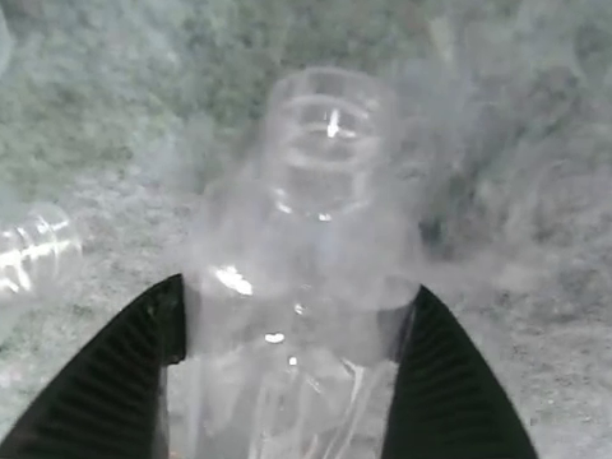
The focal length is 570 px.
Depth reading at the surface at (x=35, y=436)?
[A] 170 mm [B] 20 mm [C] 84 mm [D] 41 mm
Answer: C
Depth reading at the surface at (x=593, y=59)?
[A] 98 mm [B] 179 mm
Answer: A
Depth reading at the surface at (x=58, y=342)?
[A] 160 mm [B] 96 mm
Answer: A
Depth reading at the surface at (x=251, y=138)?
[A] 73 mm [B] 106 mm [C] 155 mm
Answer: B
